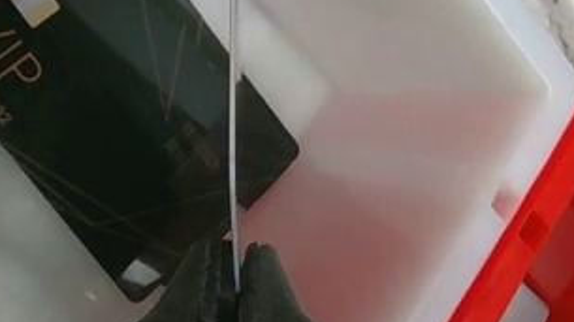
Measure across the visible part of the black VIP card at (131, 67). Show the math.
True size ≈ 5.8 cm
Endpoints: (18, 163), (196, 13)
Size in the image = sqrt((196 - 18)^2 + (163 - 13)^2) = 233 px
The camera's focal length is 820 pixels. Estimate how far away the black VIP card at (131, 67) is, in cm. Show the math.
Depth = focal length * true size / size in the image = 820 * 5.8 / 233 = 20.4 cm
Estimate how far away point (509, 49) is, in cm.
17.0
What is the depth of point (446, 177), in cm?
18.0
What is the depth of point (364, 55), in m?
0.208
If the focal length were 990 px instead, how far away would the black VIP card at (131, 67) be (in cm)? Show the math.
Depth = focal length * true size / size in the image = 990 * 5.8 / 233 = 24.6 cm
